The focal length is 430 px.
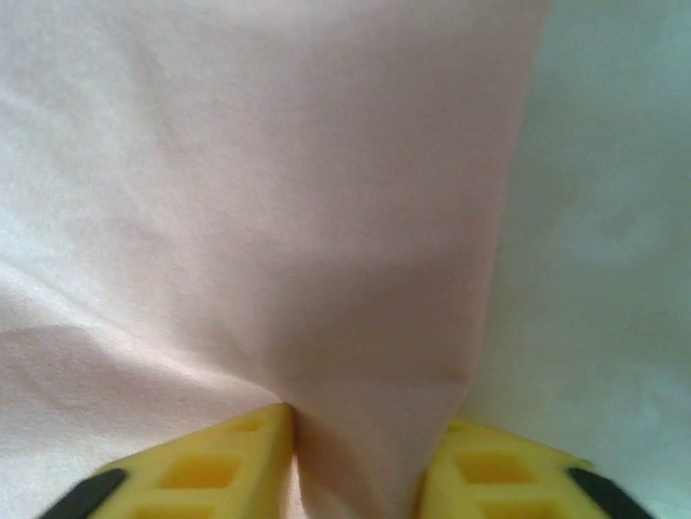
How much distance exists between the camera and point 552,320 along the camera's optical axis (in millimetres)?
80

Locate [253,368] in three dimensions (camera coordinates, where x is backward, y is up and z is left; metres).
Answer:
(-0.087, -0.021, 0.019)

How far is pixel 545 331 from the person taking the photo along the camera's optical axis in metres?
0.080

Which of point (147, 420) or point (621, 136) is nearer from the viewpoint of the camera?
point (621, 136)

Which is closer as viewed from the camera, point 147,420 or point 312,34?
point 312,34

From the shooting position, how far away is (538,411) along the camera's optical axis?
85mm

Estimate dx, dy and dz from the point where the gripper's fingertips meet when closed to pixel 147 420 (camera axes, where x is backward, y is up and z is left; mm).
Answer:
(-3, 0, 46)

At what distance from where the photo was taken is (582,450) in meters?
0.085

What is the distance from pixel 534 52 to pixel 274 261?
5.7cm

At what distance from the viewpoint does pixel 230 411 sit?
90 mm

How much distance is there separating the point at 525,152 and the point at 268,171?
46 millimetres

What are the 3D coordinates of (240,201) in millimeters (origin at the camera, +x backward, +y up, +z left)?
(-80, 12, 20)

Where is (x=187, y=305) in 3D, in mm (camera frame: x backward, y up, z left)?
(-88, -9, 33)

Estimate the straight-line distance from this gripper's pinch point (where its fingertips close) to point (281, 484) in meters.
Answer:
0.023

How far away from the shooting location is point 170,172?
8.2cm

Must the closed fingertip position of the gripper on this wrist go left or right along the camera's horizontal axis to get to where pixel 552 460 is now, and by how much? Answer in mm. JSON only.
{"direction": "right", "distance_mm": 32}

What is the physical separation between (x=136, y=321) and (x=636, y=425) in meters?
0.103

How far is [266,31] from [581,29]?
0.053 metres

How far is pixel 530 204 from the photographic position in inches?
2.96

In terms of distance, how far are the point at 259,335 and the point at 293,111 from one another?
43mm

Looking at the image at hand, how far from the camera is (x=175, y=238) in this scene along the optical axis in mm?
85

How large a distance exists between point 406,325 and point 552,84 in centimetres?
4.8

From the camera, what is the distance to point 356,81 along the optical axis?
0.076 meters
